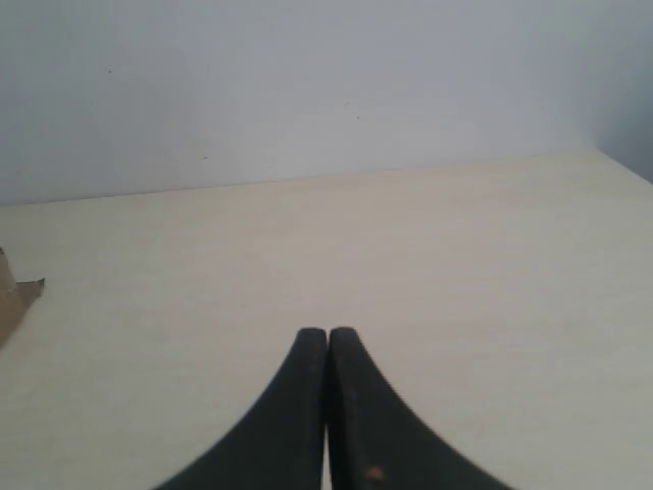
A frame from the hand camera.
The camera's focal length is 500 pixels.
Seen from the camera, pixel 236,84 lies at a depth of 0.646 m.
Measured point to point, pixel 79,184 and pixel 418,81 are 0.483 m apart.
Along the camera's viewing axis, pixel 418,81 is 0.665 m out.
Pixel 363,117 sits 0.685 m from the camera.
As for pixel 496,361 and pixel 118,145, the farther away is pixel 118,145.
